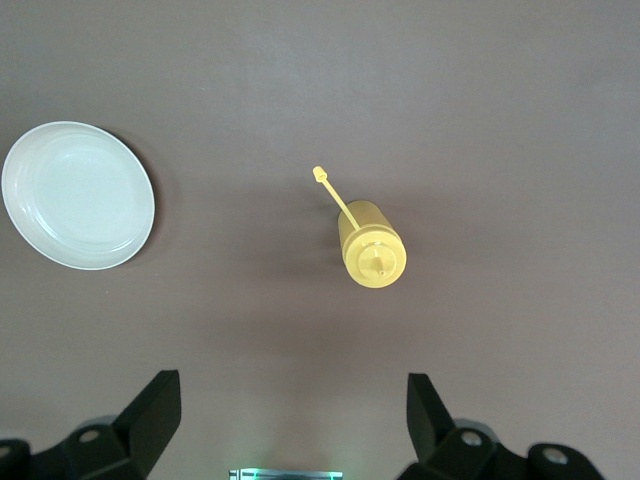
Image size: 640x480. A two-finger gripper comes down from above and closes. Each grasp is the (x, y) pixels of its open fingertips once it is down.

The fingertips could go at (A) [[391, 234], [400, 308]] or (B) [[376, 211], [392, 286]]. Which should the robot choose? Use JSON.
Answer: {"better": "B", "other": "finger_hits_object"}

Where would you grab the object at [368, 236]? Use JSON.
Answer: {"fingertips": [[329, 259], [409, 226]]}

